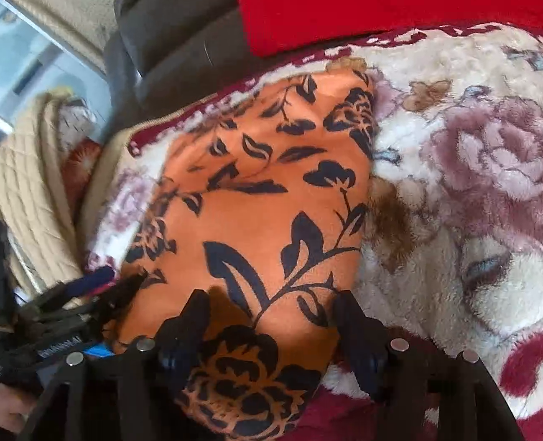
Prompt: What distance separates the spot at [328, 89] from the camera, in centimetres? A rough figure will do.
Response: 18 centimetres

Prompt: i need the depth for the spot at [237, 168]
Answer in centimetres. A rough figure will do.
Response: 17 centimetres

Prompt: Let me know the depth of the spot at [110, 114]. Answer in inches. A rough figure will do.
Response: 30 inches

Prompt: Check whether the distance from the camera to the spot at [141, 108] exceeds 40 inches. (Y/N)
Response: N

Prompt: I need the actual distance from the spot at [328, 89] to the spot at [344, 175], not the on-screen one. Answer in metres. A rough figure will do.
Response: 0.08 metres

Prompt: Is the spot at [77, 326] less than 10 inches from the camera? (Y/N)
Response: Y

